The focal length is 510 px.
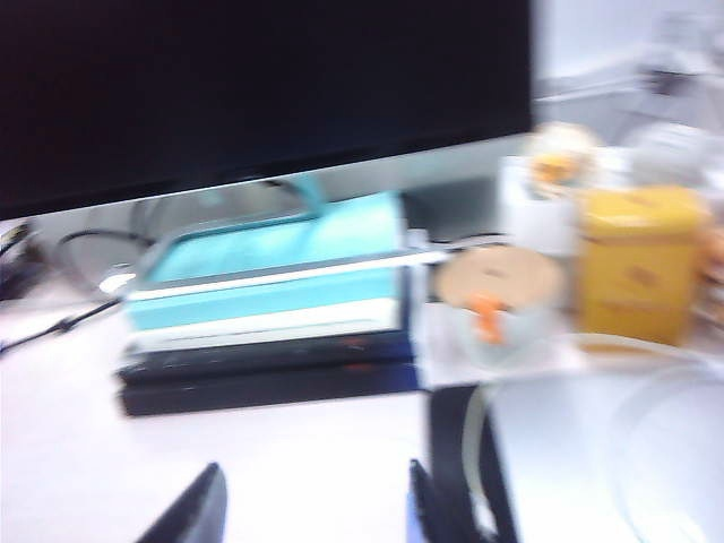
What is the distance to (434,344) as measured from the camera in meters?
0.512

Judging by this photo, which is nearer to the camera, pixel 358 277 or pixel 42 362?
pixel 358 277

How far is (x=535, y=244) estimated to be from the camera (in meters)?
0.492

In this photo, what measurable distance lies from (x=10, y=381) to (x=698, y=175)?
736mm

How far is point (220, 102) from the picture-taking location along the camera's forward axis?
1.450 feet

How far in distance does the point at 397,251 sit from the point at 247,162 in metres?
0.160

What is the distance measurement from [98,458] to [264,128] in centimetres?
32.8

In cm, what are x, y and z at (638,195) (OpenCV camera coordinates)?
(21.9, -6.1, 41.9)

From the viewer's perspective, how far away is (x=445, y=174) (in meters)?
0.650

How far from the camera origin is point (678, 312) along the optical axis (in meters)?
0.430

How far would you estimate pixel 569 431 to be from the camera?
14.45 inches

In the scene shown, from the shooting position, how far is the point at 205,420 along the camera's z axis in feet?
1.572

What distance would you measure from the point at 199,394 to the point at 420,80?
342mm

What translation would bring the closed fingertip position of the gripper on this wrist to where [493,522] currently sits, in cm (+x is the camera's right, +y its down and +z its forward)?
(9.1, 12.7, 24.1)

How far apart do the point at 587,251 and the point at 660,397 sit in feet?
0.396

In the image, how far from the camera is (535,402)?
15.55 inches

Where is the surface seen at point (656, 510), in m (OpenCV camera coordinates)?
(0.171, 0.143, 0.307)

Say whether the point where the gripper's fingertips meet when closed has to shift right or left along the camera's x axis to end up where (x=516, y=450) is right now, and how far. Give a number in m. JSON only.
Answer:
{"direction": "right", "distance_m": 0.112}

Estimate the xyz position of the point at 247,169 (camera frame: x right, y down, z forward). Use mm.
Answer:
(-111, -92, 472)

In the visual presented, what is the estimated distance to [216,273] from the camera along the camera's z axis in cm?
51.3

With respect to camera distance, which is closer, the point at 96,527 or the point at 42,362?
the point at 96,527

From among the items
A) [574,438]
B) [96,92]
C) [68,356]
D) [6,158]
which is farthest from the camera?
[68,356]

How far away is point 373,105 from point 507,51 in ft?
0.376

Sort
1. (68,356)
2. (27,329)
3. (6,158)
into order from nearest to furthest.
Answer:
(6,158) < (68,356) < (27,329)

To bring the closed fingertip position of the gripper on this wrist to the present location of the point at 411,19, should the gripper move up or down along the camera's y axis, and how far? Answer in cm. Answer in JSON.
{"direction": "up", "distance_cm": 23.2}

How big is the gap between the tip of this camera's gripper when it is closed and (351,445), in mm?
344

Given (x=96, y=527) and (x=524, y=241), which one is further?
(x=524, y=241)
